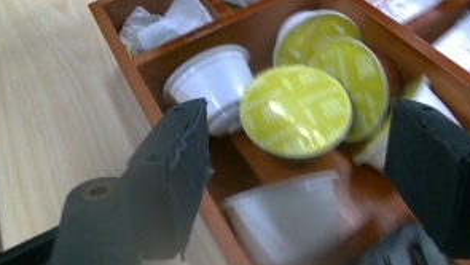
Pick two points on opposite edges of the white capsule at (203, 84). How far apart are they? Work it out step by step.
True size ≈ 3.7 cm
Edges: (169, 77), (242, 93)
Size in pixels = √((242 - 169)² + (93 - 77)²) = 75 px
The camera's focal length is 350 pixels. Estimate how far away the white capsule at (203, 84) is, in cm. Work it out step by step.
Distance from the camera = focal length · true size / size in pixels = 350 · 3.7 / 75 = 17.3 cm
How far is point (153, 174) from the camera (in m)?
0.064
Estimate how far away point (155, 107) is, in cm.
15.6
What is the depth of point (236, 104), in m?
0.174
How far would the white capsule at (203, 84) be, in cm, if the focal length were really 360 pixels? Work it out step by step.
Distance from the camera = focal length · true size / size in pixels = 360 · 3.7 / 75 = 17.8 cm
